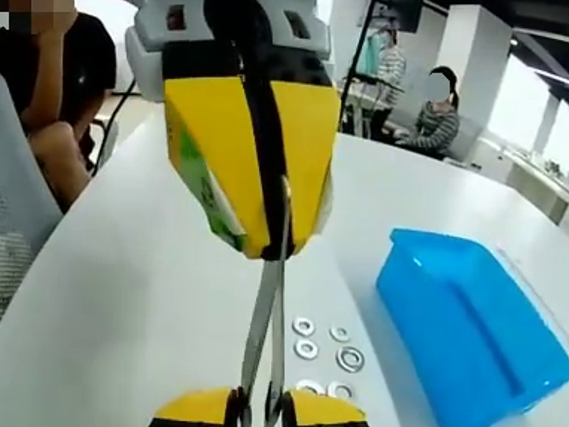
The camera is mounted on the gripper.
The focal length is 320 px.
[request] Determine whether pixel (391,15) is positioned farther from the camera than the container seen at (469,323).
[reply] yep
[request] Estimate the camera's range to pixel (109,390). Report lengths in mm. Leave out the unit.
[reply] 125
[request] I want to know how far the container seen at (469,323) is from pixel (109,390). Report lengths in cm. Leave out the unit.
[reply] 28.4
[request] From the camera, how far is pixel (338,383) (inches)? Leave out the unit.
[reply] 6.5
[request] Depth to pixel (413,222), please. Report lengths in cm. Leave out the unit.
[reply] 39.8
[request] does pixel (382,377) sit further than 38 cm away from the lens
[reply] nope
